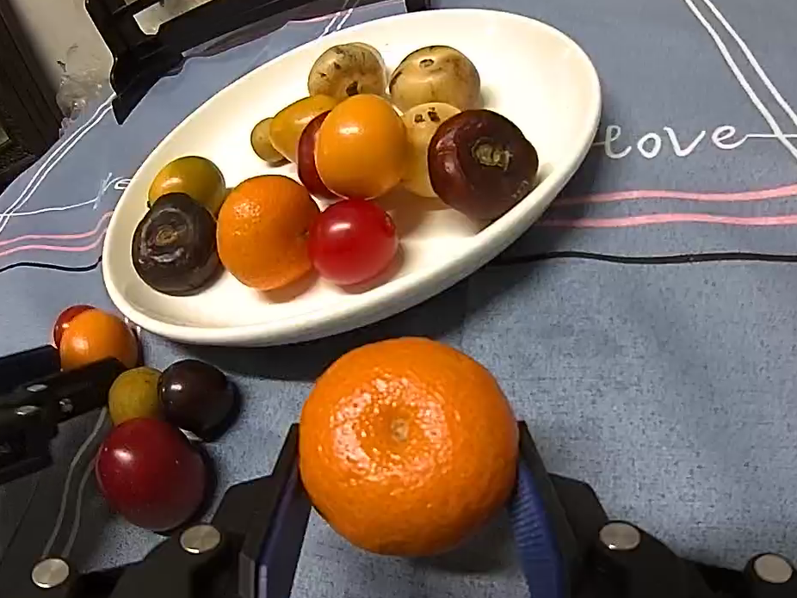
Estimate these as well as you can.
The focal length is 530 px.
How much distance separates the camera from the mandarin near <407, 431>? Tell me briefly.
Somewhere near 97 millimeters.
Teleop here, how wide is the mandarin near <407, 431> so I can set the jaws? Tell me briefly.
43 millimeters
what is distance of the white oval plate to the camera
Tell me briefly.
Close to 238 millimeters.
